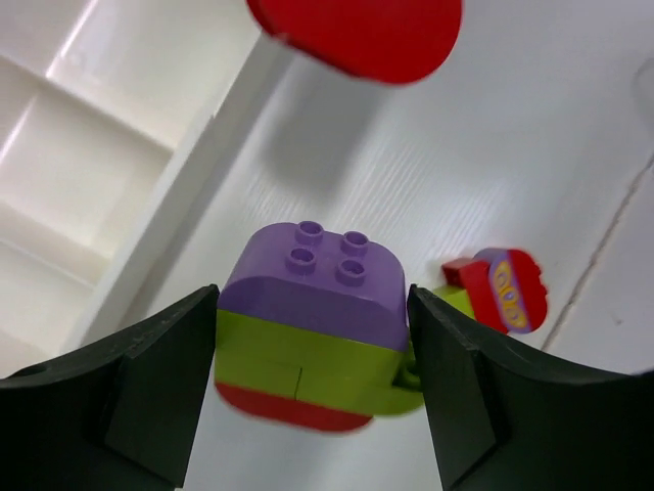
**Question:** How far is the white tray located at (92, 153) located from the spot at pixel (429, 112)? Tell me briefly.
**Answer:** Just about 0.244 m.

**Question:** How far is the spot at pixel (300, 114) located from the spot at pixel (232, 119)? Tell me briefly.
**Answer:** Just about 0.057 m.

**Question:** How far is the spot at pixel (142, 81) located from the spot at pixel (515, 113)? Tell me briefly.
**Answer:** Just about 0.279 m.

**Question:** How far is the spot at pixel (484, 352) located from the spot at pixel (385, 258)? Tell me briefly.
**Answer:** Just about 0.068 m.

**Question:** In this picture, how far from the camera is the white tray located at (92, 153)? Tell me briefly.
**Answer:** That's 0.272 m.

**Question:** Which of the spot at pixel (385, 258) and the spot at pixel (232, 119) is at the front, depth-wise? Tell me briefly.
**Answer:** I'd say the spot at pixel (385, 258).

**Question:** At what distance from the camera does the spot at pixel (142, 81) appear? Tell me briefly.
**Answer:** Roughly 0.276 m.

